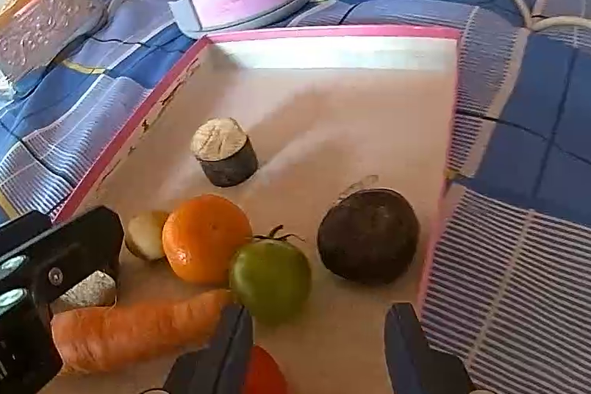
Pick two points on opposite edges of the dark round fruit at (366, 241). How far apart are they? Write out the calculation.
Actual span ≈ 4.2 cm
Endpoints: (347, 280), (393, 190)
Span in pixels = √((393 - 347)² + (280 - 190)²) = 101 px
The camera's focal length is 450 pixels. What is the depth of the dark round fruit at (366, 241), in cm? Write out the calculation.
Depth = focal length × actual span / span in pixels = 450 × 4.2 / 101 = 18.7 cm
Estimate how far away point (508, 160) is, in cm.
22.4
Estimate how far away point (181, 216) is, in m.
0.189
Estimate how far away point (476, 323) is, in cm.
17.0
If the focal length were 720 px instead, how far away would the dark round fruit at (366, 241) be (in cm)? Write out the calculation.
Depth = focal length × actual span / span in pixels = 720 × 4.2 / 101 = 29.9 cm
